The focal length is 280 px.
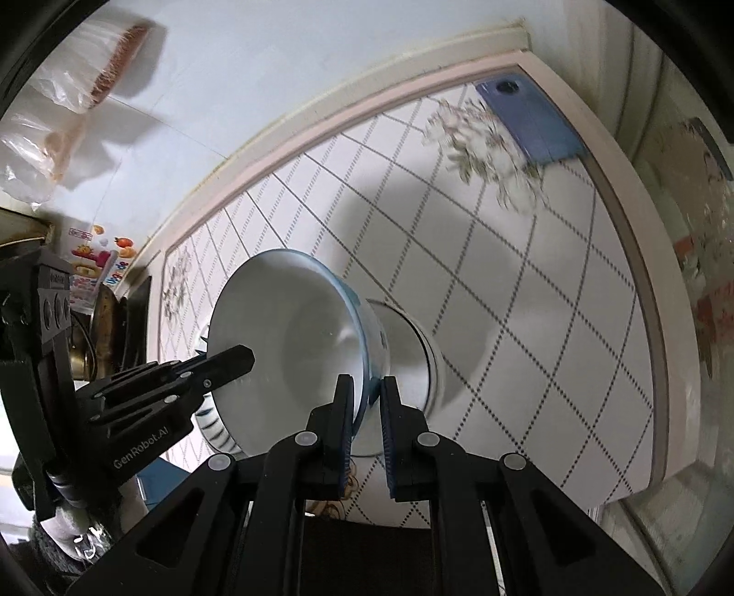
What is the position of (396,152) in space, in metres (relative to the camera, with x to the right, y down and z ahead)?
(0.037, -0.192, 0.305)

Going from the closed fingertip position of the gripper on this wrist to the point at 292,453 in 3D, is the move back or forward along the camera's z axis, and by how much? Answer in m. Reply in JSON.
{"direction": "back", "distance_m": 0.061}

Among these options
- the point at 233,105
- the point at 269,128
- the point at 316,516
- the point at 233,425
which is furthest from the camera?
the point at 269,128

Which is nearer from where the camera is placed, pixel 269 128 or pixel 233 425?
pixel 233 425

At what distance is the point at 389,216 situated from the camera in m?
0.29

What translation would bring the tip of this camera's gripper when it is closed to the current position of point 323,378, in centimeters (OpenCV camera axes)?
(-2.9, 0.8, 5.1)

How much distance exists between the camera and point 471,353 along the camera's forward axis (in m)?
0.23

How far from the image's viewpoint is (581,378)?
180mm

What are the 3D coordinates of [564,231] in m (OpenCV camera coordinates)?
(0.180, -0.073, 0.205)

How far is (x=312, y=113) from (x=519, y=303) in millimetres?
405

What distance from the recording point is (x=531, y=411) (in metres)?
0.20

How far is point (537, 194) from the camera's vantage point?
220mm

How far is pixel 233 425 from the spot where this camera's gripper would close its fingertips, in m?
0.09

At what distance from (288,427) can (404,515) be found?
16.9cm

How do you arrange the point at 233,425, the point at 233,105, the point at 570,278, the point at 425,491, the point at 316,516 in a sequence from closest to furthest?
1. the point at 425,491
2. the point at 233,425
3. the point at 570,278
4. the point at 316,516
5. the point at 233,105

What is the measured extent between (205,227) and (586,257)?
628mm

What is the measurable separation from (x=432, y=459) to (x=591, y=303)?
21.5 centimetres

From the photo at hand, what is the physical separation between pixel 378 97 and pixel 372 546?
58.2cm

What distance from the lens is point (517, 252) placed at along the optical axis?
0.737ft

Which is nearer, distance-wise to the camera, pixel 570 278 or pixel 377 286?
pixel 570 278

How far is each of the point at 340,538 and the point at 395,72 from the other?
0.61m

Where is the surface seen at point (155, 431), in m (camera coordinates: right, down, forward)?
(-0.091, 0.052, 0.090)

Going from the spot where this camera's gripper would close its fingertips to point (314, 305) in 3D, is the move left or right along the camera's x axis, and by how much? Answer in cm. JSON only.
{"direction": "left", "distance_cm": 3.4}

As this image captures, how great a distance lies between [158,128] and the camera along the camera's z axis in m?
0.30

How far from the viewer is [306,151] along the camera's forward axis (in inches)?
15.27

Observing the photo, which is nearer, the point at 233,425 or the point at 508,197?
the point at 233,425

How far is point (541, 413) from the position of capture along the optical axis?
0.19 m
